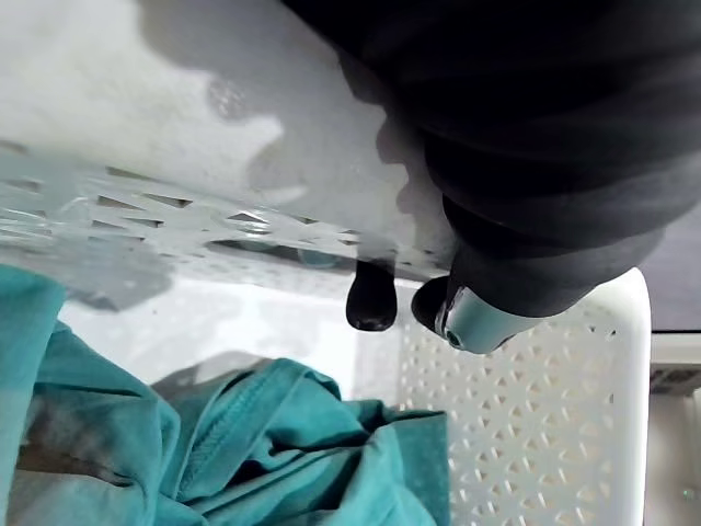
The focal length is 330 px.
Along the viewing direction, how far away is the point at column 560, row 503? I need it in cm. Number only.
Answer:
16.1
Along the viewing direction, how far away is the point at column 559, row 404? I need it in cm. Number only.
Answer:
16.5
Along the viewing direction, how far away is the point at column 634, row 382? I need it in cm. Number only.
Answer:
14.4
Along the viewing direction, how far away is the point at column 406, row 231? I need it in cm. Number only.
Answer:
7.3
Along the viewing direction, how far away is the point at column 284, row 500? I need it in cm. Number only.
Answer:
15.5
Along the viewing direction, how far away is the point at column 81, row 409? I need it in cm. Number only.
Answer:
11.3
